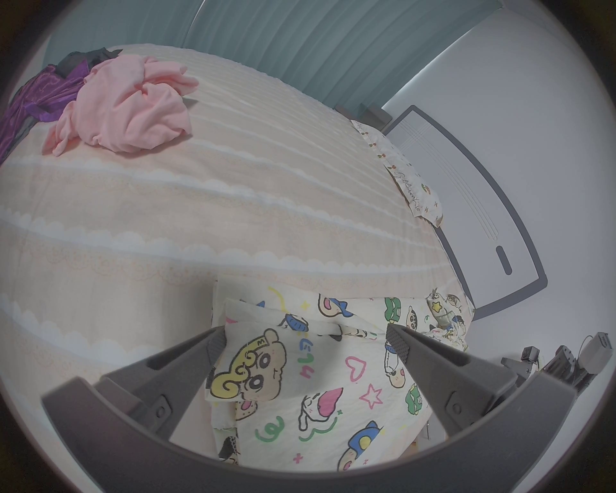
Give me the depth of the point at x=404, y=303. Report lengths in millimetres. 237 mm
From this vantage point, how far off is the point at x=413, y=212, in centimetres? 59.5 cm
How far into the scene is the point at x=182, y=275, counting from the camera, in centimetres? 10.4 cm
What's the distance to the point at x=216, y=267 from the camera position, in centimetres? 12.2 cm
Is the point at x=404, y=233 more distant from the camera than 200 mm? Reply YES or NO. YES
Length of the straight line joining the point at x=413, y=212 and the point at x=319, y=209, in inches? 21.8 in
